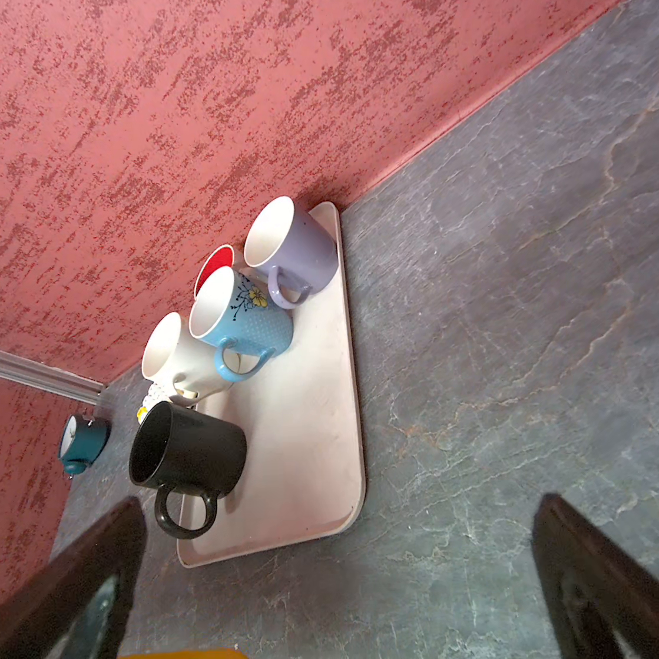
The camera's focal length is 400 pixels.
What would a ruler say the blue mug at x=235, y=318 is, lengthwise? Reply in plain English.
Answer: The object referred to as the blue mug at x=235, y=318 is roughly 0.115 m long.
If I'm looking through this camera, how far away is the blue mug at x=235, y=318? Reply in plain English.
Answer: The distance from the camera to the blue mug at x=235, y=318 is 0.420 m.
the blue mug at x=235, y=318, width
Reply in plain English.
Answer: The blue mug at x=235, y=318 measures 0.079 m across.
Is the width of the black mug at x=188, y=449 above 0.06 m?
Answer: yep
